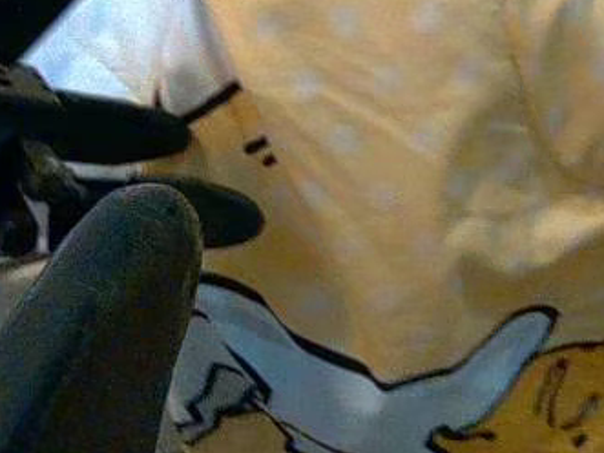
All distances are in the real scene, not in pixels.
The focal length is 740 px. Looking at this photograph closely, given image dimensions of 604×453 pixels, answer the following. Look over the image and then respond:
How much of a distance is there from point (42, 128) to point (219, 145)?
0.08 meters

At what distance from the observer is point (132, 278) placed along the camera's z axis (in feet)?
0.28

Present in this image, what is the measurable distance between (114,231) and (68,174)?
17.0cm

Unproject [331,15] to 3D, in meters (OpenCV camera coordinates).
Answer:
(0.011, -0.080, 0.279)

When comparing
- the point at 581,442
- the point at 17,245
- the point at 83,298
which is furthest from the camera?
the point at 581,442

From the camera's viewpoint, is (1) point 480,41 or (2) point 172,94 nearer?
(1) point 480,41

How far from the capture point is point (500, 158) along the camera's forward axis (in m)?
0.29

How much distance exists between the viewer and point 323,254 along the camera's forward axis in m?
0.32

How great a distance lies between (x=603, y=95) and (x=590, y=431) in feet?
0.75

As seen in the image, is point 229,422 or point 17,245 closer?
point 17,245

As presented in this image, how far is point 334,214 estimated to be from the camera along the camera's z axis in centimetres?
30.4

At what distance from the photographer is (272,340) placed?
0.36 m

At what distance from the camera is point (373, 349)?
337 mm

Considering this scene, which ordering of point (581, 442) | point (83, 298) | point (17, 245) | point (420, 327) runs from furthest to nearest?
point (581, 442), point (420, 327), point (17, 245), point (83, 298)

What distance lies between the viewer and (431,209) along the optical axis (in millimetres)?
291

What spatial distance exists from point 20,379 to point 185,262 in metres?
0.04

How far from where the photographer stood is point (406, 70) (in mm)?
274

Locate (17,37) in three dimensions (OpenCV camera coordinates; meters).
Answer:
(-0.090, -0.060, 0.240)

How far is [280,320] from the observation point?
35.4cm

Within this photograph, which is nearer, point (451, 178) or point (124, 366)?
point (124, 366)

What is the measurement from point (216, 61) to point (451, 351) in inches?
6.46

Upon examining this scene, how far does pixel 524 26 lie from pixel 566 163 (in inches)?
2.57

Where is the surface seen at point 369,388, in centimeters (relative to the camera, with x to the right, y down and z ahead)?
(3.3, 7.7, 35.6)
